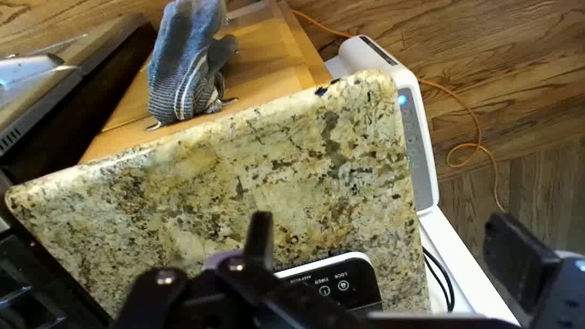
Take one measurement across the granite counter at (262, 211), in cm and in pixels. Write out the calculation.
Real size: about 43.0 cm
Endpoints: (46, 248), (412, 187)
Apparent size = sqrt((412 - 46)^2 + (248 - 187)^2) = 371 px
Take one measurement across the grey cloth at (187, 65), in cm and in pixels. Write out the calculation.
Real size: about 11.4 cm
Endpoints: (148, 65), (225, 65)
Apparent size = 225 - 148 = 77 px
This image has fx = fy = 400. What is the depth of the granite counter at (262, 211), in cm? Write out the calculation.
Depth = focal length * real size / apparent size = 400 * 43.0 / 371 = 46.4 cm
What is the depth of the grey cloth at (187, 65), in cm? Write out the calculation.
Depth = focal length * real size / apparent size = 400 * 11.4 / 77 = 59.2 cm
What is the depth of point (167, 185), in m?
0.427
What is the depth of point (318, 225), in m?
0.491
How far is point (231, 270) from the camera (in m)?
0.113
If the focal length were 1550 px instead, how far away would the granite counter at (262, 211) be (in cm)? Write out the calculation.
Depth = focal length * real size / apparent size = 1550 * 43.0 / 371 = 179.6 cm
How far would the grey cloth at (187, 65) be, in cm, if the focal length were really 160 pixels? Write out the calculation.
Depth = focal length * real size / apparent size = 160 * 11.4 / 77 = 23.7 cm
